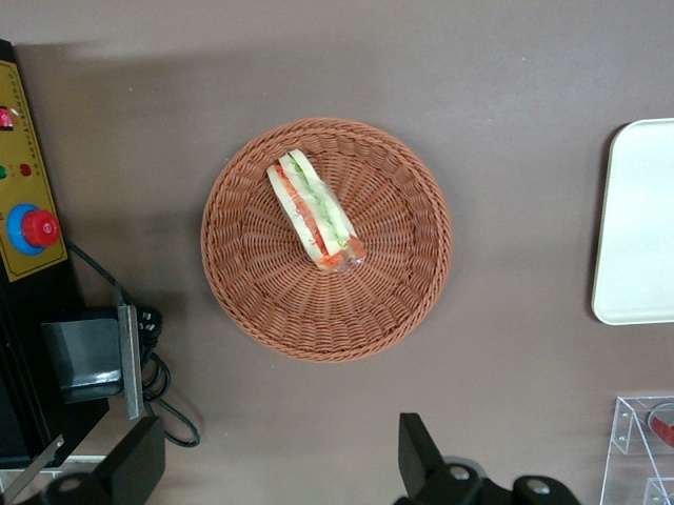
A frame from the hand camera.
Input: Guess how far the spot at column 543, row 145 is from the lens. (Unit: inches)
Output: 19.6 inches
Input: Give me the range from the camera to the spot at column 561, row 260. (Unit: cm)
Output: 53.8 centimeters
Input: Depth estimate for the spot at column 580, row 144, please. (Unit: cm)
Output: 49.8 centimeters
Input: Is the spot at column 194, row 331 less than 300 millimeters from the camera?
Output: No
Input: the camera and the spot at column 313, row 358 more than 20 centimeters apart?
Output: Yes
